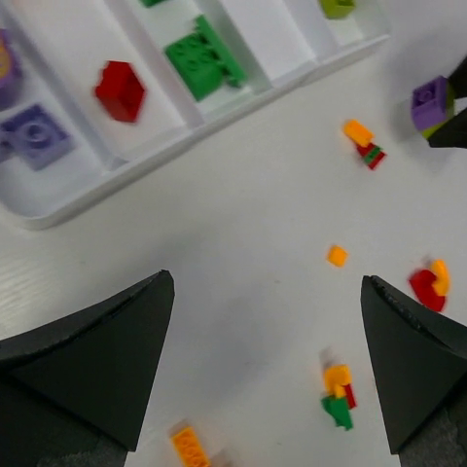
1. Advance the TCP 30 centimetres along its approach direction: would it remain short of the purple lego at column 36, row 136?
No
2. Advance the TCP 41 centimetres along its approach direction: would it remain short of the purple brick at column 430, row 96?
No
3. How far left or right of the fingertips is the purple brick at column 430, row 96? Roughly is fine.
Right 16 centimetres
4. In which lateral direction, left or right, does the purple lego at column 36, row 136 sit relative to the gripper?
Left
